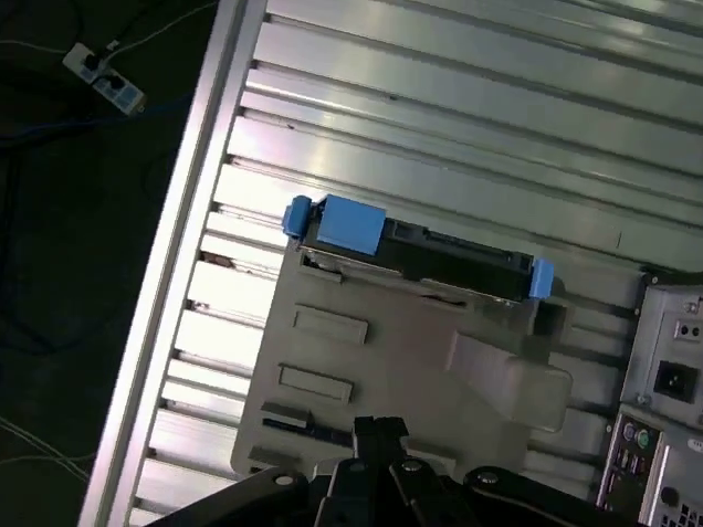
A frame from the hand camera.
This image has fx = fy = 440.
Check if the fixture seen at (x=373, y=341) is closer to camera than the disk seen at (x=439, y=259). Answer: No.
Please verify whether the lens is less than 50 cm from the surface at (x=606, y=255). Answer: Yes.
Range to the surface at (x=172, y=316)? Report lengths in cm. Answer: About 34.0 cm.
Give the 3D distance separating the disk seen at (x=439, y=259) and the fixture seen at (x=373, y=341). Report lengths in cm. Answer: About 15.5 cm.
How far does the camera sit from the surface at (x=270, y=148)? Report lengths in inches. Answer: About 13.7 in.
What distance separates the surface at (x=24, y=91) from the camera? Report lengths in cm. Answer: About 114.7 cm.
